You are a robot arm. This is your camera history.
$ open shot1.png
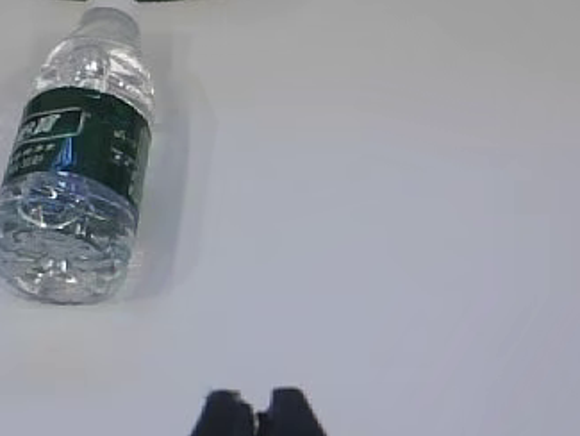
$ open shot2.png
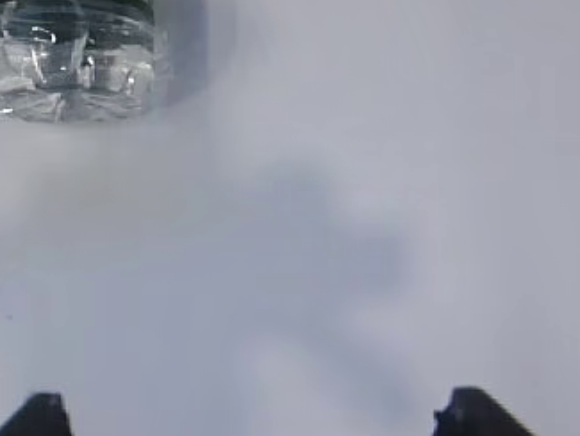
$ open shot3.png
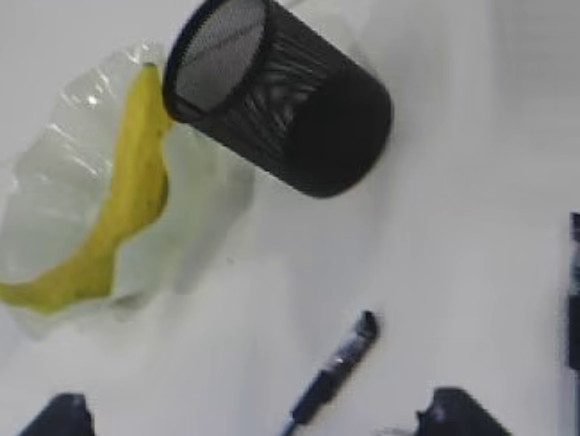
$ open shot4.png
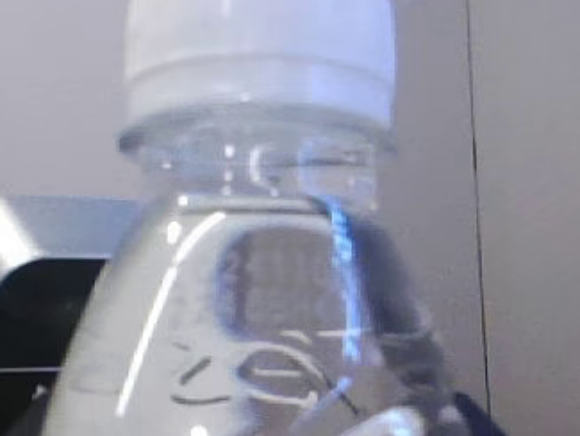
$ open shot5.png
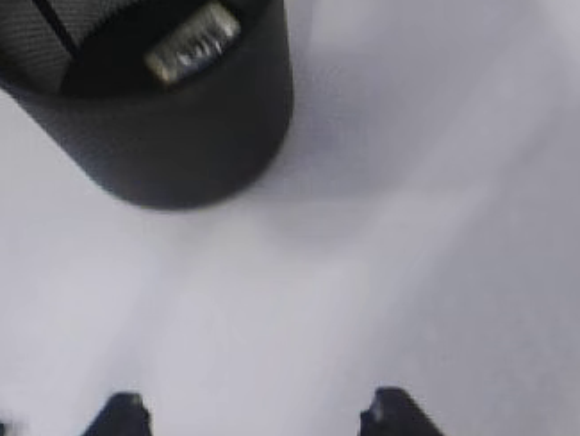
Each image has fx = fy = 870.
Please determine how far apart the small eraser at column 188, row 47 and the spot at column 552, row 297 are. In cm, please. Straight line: 14.4 centimeters.
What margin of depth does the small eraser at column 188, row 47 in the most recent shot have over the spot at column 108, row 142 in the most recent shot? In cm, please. The gap is 7.7 centimeters.
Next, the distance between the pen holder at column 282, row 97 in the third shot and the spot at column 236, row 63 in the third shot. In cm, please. approx 7.4 centimeters
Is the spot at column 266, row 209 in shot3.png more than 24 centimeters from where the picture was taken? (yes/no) yes
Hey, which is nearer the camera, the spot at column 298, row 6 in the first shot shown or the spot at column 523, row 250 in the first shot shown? The spot at column 523, row 250 in the first shot shown is closer.
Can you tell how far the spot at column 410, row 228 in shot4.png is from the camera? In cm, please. 129.5 centimeters from the camera.
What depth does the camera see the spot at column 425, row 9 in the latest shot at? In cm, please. About 30.7 centimeters from the camera.
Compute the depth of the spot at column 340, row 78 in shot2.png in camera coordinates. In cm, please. Approximately 33.3 centimeters.
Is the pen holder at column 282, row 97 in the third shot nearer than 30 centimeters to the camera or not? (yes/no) no
